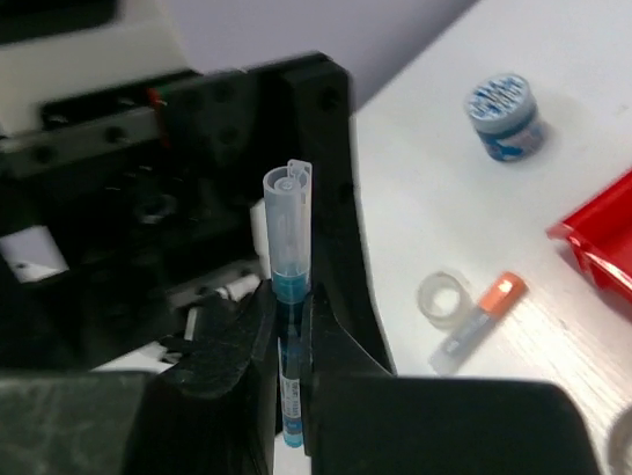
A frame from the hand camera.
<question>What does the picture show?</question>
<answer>A black gripper holds a clear and blue pen-like object over a white table with a small blue-and-white jar, an orange-and-clear stick, rings of tape and a red tray.</answer>
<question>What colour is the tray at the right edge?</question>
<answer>It is red.</answer>
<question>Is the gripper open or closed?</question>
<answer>The gripper is closed on an object.</answer>
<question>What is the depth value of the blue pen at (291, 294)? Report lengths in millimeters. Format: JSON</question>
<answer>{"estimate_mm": 126}</answer>
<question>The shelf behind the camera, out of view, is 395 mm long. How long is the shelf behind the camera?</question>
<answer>The shelf is 395 mm long.</answer>
